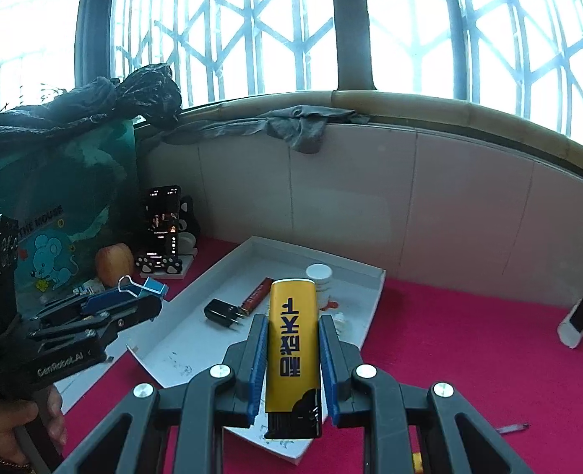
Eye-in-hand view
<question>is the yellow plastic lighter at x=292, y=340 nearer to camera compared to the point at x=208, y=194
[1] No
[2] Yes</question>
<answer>2</answer>
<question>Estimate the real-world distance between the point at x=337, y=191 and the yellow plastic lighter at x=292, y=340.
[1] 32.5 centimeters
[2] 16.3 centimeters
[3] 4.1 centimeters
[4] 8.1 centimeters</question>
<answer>1</answer>
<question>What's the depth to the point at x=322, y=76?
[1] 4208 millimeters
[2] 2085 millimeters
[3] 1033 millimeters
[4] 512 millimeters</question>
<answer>4</answer>
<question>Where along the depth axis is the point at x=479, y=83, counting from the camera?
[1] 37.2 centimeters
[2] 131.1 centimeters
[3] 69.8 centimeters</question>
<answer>1</answer>
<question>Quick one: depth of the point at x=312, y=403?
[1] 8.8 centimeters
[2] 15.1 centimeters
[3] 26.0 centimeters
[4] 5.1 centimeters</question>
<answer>1</answer>
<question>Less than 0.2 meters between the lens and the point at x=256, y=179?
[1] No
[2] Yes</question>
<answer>1</answer>
